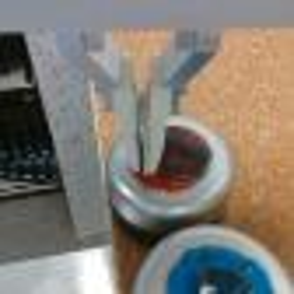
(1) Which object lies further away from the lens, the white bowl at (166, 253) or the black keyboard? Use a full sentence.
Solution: Ranking the white bowl at (166, 253) and the black keyboard by depth, the farther comes out as the black keyboard.
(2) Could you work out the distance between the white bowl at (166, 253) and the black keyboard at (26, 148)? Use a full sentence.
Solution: Measured in 3D, the distance from the white bowl at (166, 253) to the black keyboard at (26, 148) is 1687 mm.
